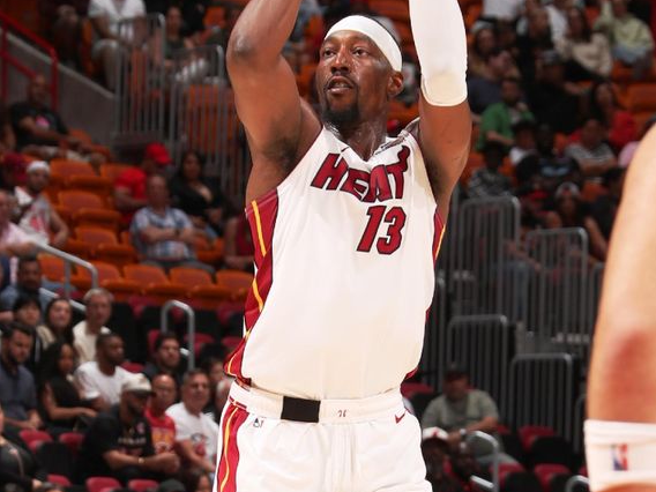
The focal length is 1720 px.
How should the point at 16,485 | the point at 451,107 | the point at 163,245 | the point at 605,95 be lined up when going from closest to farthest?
the point at 451,107, the point at 16,485, the point at 163,245, the point at 605,95

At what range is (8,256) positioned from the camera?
13.6 m

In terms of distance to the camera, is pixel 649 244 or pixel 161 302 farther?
pixel 161 302

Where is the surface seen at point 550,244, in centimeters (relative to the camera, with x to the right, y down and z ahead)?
(198, -2, 1537)

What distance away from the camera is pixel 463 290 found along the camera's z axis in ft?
51.7

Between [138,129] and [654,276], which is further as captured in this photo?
[138,129]

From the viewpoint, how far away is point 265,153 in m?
5.21

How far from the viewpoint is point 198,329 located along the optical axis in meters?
14.6

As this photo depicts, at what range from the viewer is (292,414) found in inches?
201

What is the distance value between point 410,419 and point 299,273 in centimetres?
61

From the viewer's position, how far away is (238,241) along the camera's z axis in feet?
51.6

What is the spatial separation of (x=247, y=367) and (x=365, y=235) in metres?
0.53

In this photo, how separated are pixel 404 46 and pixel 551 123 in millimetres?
1861

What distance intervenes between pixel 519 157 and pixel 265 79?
1300cm

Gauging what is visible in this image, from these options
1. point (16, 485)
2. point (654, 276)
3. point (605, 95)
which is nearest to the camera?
point (654, 276)

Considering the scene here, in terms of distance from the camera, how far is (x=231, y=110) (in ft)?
55.8

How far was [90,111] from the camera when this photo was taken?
1781cm

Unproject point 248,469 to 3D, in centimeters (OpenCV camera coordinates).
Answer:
(-23, 65, 503)

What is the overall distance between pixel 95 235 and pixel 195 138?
193 cm

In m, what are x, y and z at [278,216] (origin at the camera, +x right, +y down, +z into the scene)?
(-0.15, -0.09, 5.20)

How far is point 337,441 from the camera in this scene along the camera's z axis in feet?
16.7

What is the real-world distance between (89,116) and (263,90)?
42.7ft

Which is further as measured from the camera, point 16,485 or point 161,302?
point 161,302
